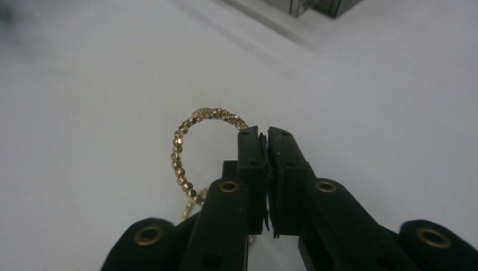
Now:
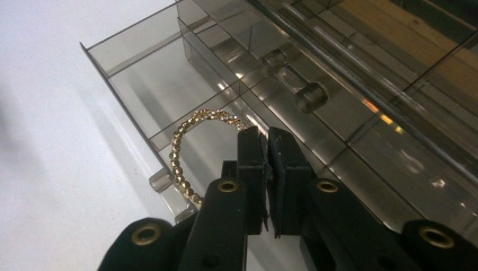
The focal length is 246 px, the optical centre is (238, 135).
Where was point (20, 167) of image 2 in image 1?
out of view
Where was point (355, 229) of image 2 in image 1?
on the gripper
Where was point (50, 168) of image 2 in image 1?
out of view
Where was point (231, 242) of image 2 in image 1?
on the gripper
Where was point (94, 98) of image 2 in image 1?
out of view
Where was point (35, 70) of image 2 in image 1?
out of view
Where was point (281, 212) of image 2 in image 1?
on the gripper
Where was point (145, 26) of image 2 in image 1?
out of view
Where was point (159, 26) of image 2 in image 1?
out of view
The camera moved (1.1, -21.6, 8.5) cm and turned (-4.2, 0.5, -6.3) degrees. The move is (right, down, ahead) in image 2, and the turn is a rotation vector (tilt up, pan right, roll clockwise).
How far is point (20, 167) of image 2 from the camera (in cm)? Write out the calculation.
Match in image 1: out of view, so can't triangulate
Estimated depth ~ 17.7 cm
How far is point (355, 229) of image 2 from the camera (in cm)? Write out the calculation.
Match in image 1: it moves with the camera, so can't triangulate
Estimated depth ~ 5.4 cm
